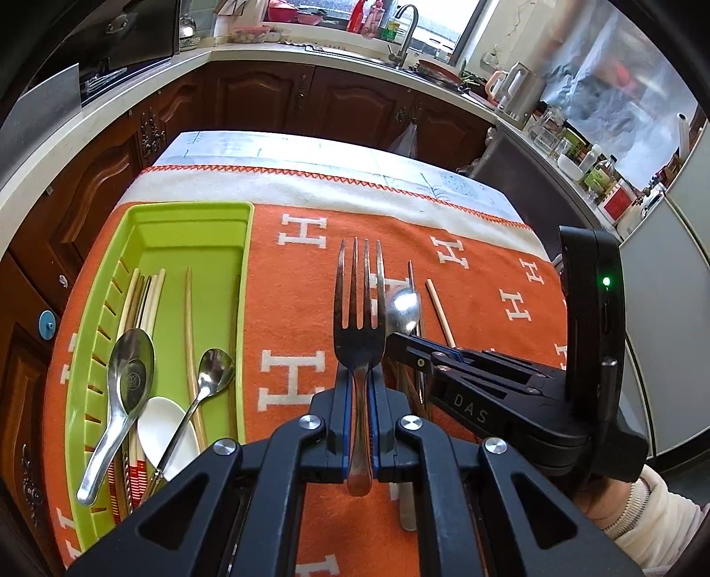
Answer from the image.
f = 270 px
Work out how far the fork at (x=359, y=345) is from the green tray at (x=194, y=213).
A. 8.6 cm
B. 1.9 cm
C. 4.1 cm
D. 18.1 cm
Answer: D
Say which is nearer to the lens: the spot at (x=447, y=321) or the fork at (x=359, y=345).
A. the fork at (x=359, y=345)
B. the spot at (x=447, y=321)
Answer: A
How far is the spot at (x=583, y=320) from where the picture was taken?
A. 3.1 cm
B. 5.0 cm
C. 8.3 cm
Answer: C
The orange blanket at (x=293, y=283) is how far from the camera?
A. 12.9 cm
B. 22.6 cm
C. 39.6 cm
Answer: B
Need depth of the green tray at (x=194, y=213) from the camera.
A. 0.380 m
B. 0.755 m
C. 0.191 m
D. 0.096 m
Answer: C
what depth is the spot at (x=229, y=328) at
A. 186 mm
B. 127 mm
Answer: A
